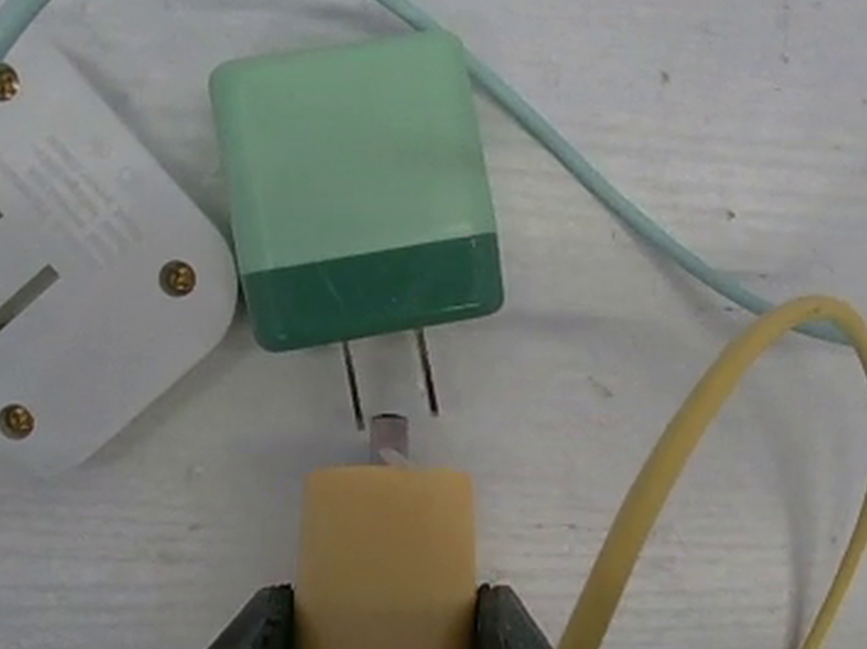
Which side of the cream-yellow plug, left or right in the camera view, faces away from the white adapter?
right

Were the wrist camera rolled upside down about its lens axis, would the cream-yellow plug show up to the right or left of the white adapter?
left

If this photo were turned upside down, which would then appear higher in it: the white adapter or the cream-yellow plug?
the cream-yellow plug

